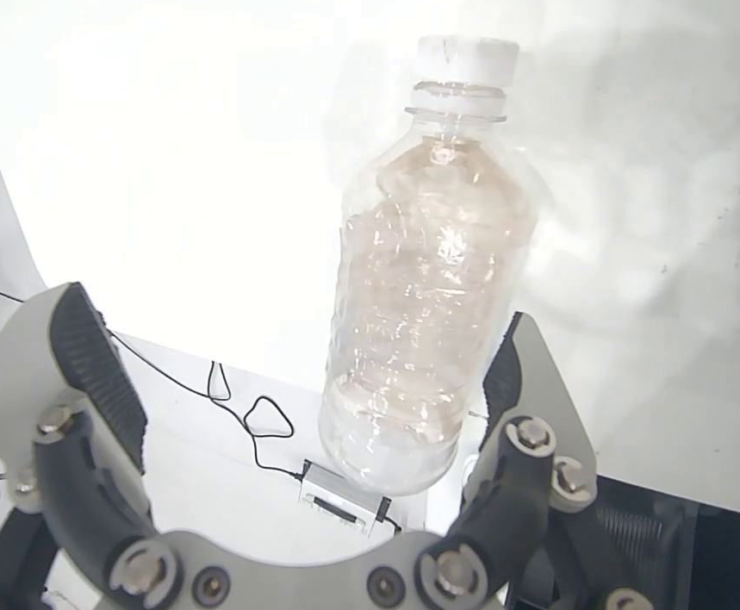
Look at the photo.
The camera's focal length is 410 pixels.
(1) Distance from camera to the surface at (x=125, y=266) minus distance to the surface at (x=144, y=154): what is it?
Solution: 4.9 cm
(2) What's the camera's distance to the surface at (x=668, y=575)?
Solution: 61.3 cm
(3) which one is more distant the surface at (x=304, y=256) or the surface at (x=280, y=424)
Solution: the surface at (x=280, y=424)
